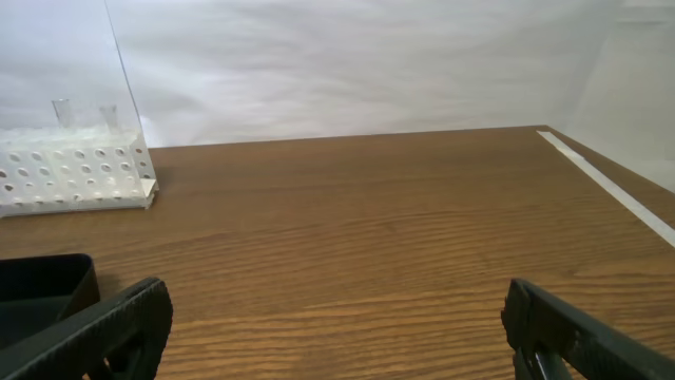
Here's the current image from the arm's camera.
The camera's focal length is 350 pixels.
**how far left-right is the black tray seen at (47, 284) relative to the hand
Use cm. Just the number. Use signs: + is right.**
-26.7

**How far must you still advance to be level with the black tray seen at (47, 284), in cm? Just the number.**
12.4

